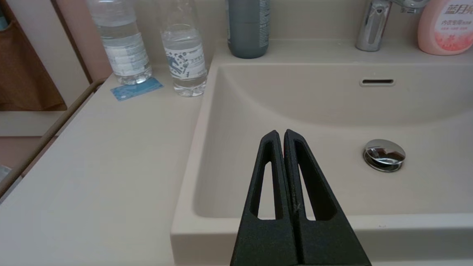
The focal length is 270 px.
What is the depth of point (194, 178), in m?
0.247
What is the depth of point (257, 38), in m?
0.454
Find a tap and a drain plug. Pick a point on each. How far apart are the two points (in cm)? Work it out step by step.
Tap: at (364, 41), depth ≈ 49.2 cm
Drain plug: at (384, 154), depth ≈ 44.8 cm
Gap in the image plane ≈ 21.0 cm
Depth gap = 49.2 - 44.8 = 4.4 cm
Distance = sqrt(gap in the image plane^2 + depth gap^2) = sqrt(21.0^2 + 4.4^2) = 21.5 cm
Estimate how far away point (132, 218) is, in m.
0.293
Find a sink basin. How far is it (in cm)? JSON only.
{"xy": [260, 102], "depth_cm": 49.0}
